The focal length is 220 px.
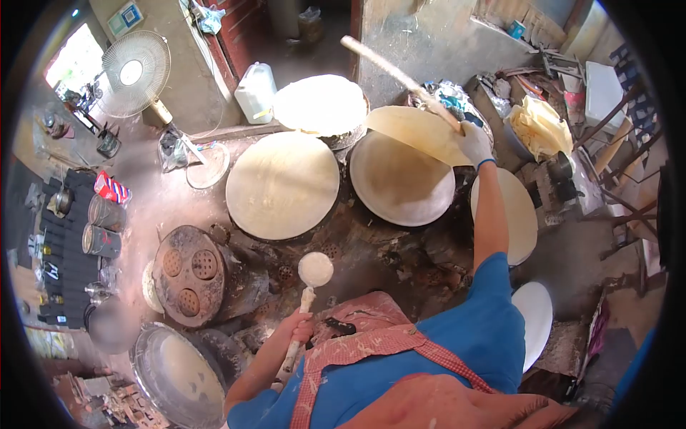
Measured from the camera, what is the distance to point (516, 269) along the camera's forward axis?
1.088m

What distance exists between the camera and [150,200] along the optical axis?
1.597 metres

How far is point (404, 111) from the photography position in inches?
19.47

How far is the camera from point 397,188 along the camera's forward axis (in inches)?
26.61

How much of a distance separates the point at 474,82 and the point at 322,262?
5.440 ft

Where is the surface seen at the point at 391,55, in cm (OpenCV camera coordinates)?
(33.1, -103.9, 110.6)

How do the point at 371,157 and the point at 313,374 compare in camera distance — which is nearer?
the point at 313,374

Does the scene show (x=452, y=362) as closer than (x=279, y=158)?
Yes

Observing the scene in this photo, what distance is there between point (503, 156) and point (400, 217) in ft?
3.494

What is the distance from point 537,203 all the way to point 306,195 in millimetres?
1227

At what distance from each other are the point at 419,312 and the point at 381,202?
102.8 cm

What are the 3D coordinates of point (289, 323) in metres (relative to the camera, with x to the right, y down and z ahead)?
(-0.111, 0.235, 0.434)

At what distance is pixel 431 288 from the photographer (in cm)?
128.1

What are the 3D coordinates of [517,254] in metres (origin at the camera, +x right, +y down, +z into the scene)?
(0.682, 0.146, 0.627)

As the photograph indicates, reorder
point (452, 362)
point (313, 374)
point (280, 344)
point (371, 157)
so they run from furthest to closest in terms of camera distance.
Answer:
point (371, 157), point (280, 344), point (313, 374), point (452, 362)

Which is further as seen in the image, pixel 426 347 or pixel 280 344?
pixel 280 344

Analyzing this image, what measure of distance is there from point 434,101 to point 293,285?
1.291 meters

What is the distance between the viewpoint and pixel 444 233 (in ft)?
2.963

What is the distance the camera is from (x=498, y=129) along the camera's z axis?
1.081m

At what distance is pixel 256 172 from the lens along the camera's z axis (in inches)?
27.63

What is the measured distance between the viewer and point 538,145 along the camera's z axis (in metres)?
0.741

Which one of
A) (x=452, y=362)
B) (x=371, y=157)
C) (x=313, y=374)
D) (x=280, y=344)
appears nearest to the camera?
(x=452, y=362)

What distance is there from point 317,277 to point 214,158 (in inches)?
61.92
